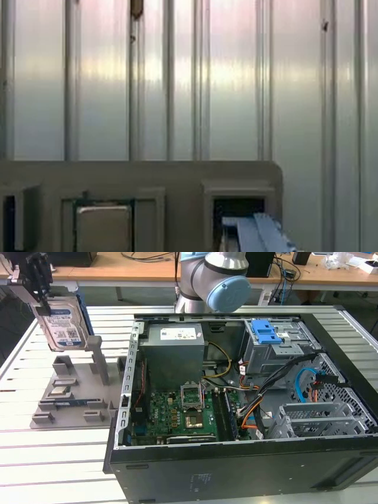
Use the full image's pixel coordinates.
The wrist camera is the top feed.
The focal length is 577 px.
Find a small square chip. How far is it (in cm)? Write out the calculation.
Position in the image: (106, 232)
Edges: (74, 231), (132, 231)
Apparent size = 132 - 74 = 58 px
Real size ≈ 3.3 cm
Distance from the camera = focal length · real size / apparent size = 577 · 3.3 / 58 = 32.8 cm
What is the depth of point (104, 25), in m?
0.357
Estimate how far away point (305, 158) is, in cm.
35.9
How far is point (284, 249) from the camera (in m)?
0.180
